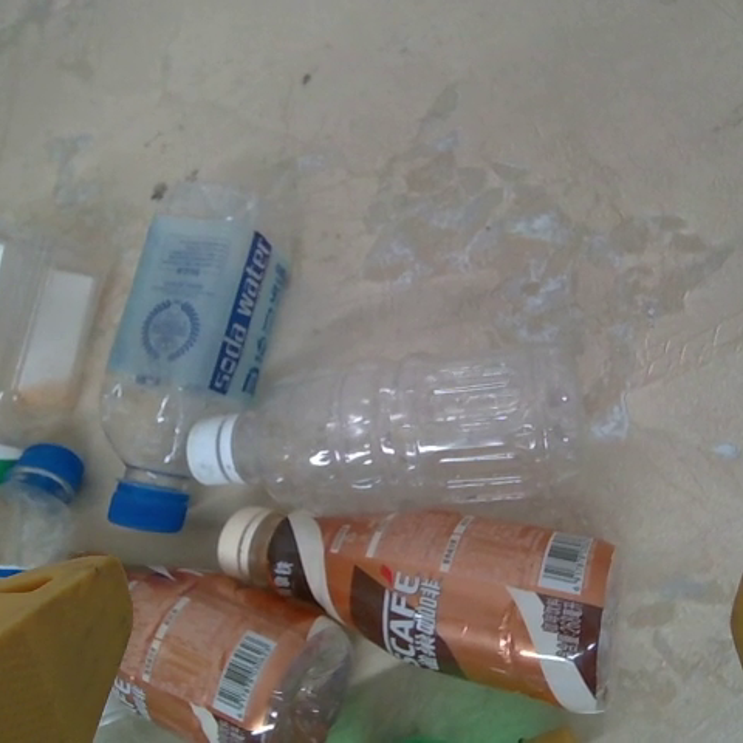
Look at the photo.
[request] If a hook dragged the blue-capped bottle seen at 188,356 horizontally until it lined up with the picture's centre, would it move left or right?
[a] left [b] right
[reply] [b]
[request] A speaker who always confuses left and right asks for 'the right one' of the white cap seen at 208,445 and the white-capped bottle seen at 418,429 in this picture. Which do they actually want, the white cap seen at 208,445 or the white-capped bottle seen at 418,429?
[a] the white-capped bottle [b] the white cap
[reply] [b]
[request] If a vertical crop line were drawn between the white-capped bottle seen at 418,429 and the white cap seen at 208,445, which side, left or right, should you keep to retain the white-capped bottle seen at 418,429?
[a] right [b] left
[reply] [a]
